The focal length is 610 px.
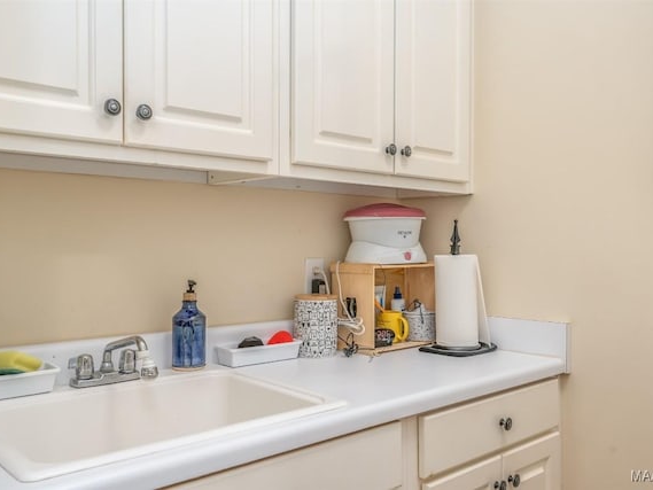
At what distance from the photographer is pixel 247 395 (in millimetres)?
1442

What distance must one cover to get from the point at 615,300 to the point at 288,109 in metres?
1.02

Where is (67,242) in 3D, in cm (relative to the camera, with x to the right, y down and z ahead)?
(-60, -1, 143)

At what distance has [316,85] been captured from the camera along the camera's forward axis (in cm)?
152

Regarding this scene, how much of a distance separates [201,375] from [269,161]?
54 centimetres

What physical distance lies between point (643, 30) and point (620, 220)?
510mm

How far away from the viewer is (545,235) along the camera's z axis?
71.0 inches

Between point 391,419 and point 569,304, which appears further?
point 569,304

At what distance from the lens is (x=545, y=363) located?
170 cm

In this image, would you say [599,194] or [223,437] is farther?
[599,194]

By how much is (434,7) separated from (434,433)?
123cm

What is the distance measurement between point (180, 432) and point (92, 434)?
0.20 m

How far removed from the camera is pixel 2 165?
1.33 m

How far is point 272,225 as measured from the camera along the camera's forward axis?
5.98ft

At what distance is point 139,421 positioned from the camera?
1357 millimetres

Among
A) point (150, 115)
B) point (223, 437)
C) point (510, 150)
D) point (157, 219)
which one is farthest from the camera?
point (510, 150)

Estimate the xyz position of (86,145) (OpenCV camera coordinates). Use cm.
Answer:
(-46, -19, 118)

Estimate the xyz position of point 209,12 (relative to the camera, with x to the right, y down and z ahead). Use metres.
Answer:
(-0.25, -0.50, 1.32)

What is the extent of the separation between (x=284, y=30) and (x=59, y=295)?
2.67 feet

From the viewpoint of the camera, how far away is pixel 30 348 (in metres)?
1.35

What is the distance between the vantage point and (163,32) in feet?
4.12

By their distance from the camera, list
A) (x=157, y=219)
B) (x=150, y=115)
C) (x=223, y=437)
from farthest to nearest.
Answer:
1. (x=157, y=219)
2. (x=150, y=115)
3. (x=223, y=437)
